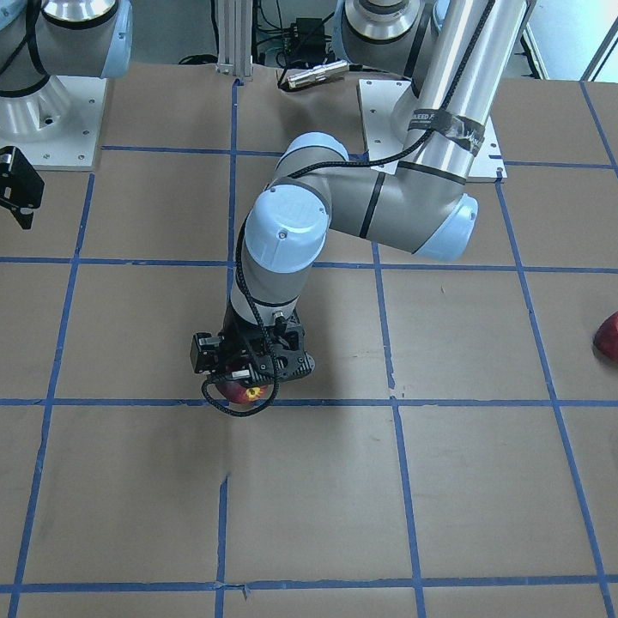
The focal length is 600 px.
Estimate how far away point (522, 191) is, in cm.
108.4
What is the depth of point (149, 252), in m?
0.978
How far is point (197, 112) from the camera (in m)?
1.144
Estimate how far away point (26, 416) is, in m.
0.829
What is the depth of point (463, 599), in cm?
73.9
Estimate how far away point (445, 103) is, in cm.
60.0
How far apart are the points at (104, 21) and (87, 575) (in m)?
0.773
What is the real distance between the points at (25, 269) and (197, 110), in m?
0.451
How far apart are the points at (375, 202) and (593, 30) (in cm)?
250.8
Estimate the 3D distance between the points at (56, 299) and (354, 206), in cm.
52.0
